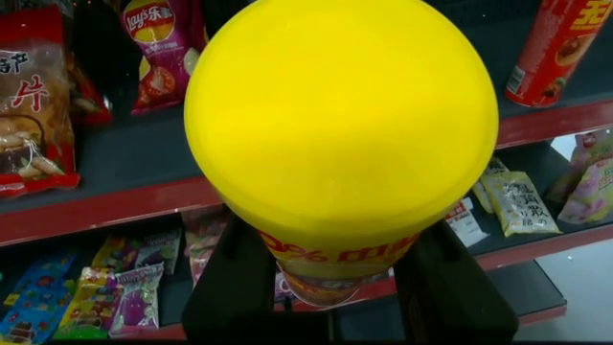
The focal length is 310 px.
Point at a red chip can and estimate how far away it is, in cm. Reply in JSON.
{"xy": [569, 22], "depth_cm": 36.6}
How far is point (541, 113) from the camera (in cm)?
40.3
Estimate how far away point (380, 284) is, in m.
0.696
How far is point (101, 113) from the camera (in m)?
0.498
